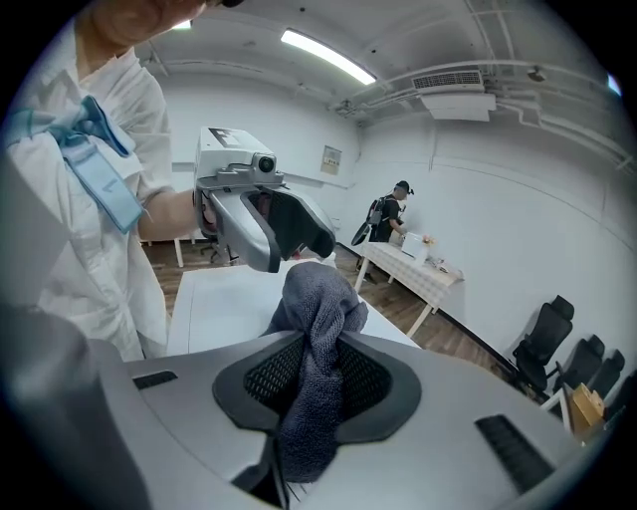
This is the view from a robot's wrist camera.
Input: Is the distance from the camera to pixel (233, 333) greater than the distance to pixel (291, 173)?
Output: No
Input: Compute the depth difference, pixel (369, 268) minus pixel (189, 311).
Output: 2.47 meters
Input: How far off is pixel (233, 333) from pixel (425, 316)?
Output: 1.58 meters
Input: depth of pixel (456, 254)
Output: 1.69 meters
Input: I'd like the distance from the camera to pixel (275, 142).
Output: 2.27 meters
